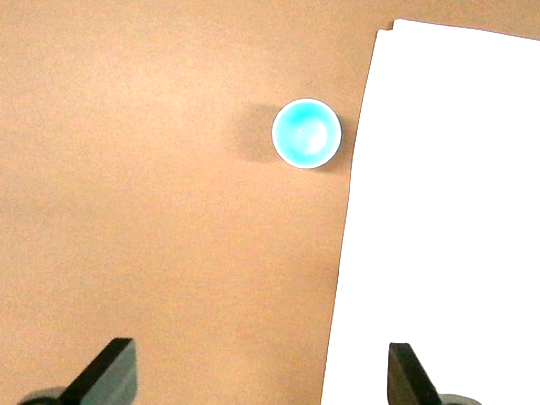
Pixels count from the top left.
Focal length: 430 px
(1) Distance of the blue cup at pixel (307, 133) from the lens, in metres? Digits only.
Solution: 0.557
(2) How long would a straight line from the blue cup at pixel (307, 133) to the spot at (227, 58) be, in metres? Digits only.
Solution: 0.144
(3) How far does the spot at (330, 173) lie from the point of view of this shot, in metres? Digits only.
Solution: 0.572
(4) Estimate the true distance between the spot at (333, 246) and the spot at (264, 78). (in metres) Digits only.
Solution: 0.243
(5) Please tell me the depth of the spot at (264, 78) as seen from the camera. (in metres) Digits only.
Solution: 0.563
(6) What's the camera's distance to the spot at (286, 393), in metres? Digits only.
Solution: 0.617
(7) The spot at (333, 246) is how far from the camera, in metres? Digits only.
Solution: 0.584
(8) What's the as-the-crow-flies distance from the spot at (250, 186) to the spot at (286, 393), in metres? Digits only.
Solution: 0.301
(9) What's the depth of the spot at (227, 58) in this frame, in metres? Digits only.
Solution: 0.563
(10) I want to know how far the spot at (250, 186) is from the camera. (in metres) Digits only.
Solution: 0.583
